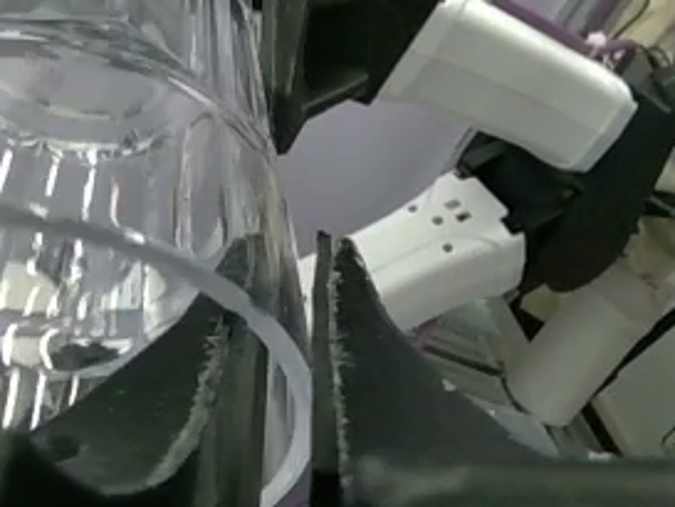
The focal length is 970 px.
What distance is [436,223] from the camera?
21.02 inches

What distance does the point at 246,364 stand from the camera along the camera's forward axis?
0.106 m

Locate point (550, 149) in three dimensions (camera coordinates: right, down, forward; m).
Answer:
(0.108, -0.053, 0.488)

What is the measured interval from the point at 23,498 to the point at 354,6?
20.2 centimetres

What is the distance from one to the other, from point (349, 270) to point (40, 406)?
0.194ft

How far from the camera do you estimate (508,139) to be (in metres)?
0.472

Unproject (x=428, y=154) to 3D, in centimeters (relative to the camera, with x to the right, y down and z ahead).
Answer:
(7.8, -8.5, 81.8)

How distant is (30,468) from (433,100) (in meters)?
0.396

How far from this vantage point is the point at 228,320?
111mm

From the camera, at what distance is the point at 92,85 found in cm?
12.7

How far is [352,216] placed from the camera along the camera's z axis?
2.742ft

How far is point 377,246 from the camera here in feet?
1.733

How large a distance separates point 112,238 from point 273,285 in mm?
23

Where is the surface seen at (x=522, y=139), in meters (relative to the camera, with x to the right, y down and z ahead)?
(0.091, -0.057, 0.473)

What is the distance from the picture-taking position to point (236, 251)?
0.403 ft

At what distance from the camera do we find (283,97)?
175mm
